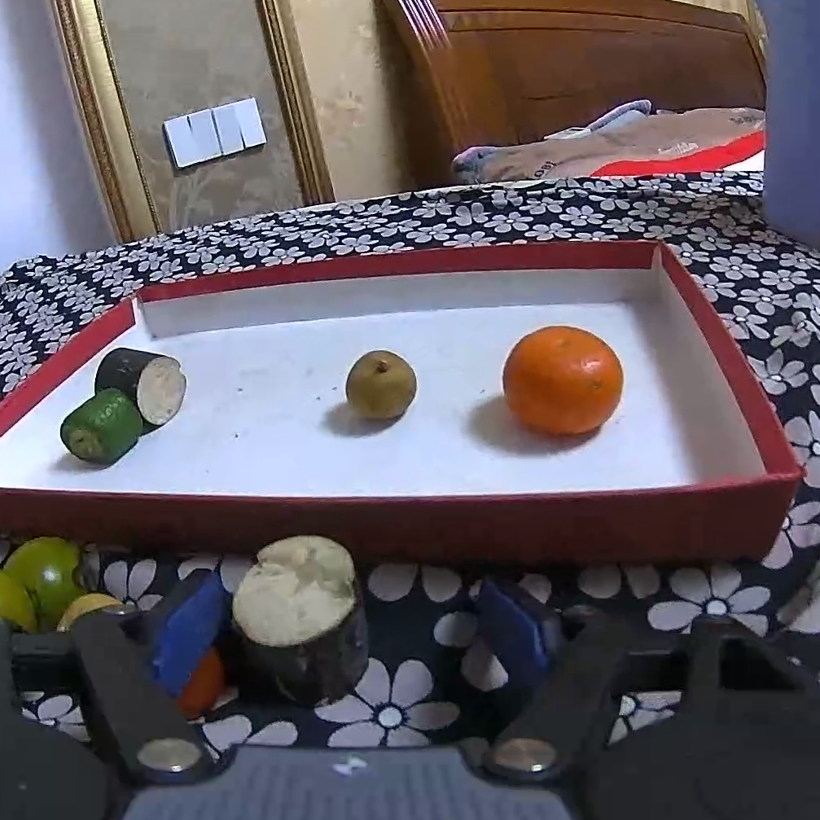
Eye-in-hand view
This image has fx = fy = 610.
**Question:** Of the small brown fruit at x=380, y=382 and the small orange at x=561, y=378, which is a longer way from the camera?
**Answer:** small brown fruit

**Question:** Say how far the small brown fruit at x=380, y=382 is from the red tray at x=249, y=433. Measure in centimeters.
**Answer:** 6.5

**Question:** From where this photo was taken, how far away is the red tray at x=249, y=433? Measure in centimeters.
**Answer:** 26.2

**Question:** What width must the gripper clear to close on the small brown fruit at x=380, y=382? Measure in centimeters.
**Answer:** 2.8

